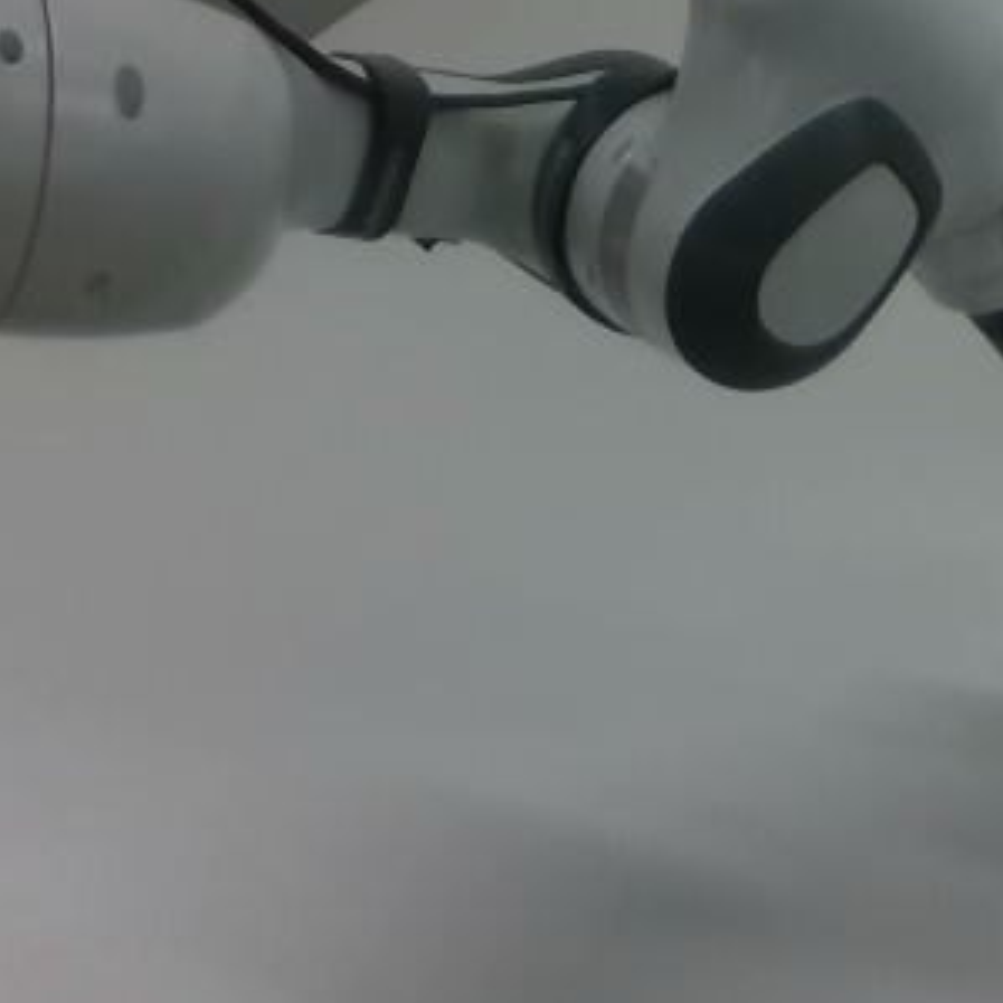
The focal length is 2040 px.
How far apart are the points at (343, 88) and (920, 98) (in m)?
0.200
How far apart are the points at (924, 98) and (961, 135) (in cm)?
2.5
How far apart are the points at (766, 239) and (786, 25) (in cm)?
7.2
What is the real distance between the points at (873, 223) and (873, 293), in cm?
2.6
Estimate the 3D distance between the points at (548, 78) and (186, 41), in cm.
22.3
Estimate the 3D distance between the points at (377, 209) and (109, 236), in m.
0.182
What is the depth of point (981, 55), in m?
0.723
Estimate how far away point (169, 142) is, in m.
0.556
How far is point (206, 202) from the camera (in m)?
0.567
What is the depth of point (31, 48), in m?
0.542
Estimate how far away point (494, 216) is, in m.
0.767
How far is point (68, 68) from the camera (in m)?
0.541
